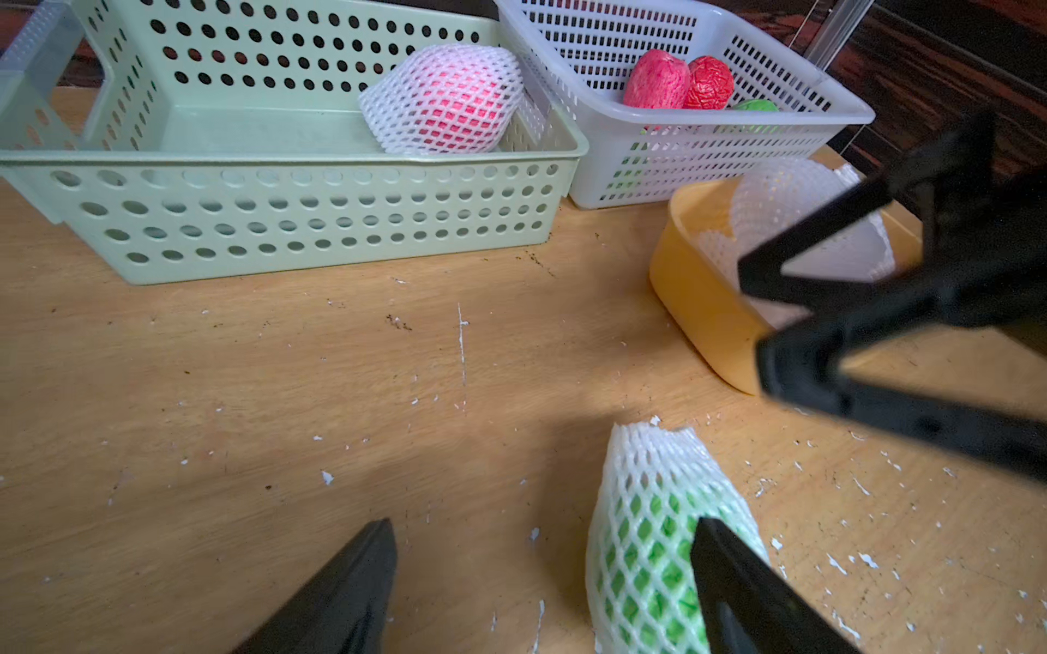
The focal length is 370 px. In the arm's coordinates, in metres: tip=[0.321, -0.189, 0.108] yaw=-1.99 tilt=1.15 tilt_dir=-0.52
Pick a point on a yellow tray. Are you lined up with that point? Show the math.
Yellow tray: at (696, 317)
Going straight down, the gripper lands at: (487, 585)
Error right in the picture ≈ 0.132 m
Error up in the picture ≈ 0.150 m
Picture right, in the arm's axes = (cos(yaw), sin(yaw)) = (cos(-1.99), sin(-1.99)) = (-0.407, -0.913)
Picture up, in the arm's axes = (-sin(yaw), cos(yaw)) = (0.913, -0.407)
Move = error right * picture right + error up * picture up = 0.132 * (-0.407, -0.913) + 0.150 * (0.913, -0.407) = (0.083, -0.182) m
Goal = tip + move = (0.321, -0.189) + (0.083, -0.182) = (0.404, -0.371) m
Distance to move = sqrt(0.083^2 + (-0.182)^2) = 0.200 m
Lined up (within 0.02 m)? 0.200 >= 0.02, so no
